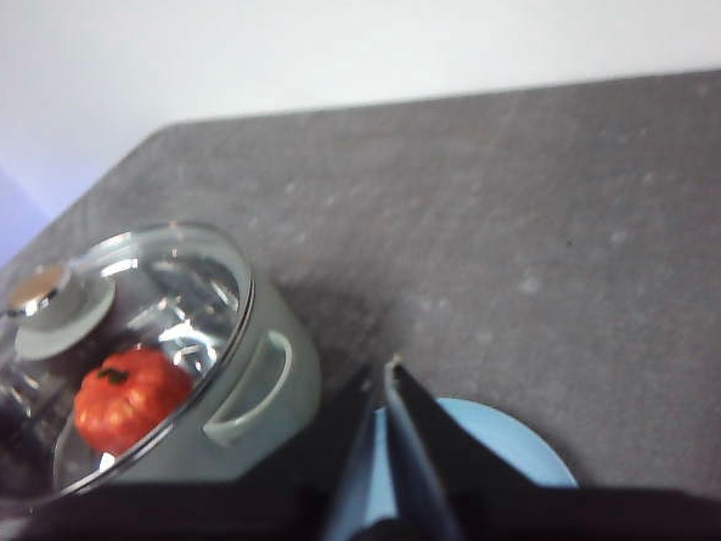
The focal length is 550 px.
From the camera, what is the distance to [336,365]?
470 millimetres

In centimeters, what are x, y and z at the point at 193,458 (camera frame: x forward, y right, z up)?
(31.7, -9.5, -10.8)

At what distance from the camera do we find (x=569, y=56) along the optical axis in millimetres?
642

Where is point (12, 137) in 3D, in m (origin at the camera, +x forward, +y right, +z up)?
(1.211, -0.745, 0.285)

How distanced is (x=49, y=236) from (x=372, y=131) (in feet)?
1.677

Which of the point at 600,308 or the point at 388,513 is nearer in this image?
the point at 388,513

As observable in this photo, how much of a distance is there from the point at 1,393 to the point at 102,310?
0.117 metres

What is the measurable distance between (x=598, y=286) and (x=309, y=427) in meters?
0.390

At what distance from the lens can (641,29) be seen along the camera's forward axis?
590 mm

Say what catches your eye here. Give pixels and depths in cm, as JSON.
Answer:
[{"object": "orange pumpkin", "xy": [133, 400], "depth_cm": 36.8}]

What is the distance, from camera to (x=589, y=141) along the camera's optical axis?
56.1 cm

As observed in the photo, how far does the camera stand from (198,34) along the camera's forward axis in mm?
839

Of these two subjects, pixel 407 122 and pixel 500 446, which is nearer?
pixel 500 446

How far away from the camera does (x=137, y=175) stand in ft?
2.938

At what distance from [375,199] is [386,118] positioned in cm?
18.5

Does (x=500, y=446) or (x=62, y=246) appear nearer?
(x=500, y=446)

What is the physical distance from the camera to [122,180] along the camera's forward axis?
904 millimetres

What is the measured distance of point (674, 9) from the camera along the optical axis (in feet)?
1.847
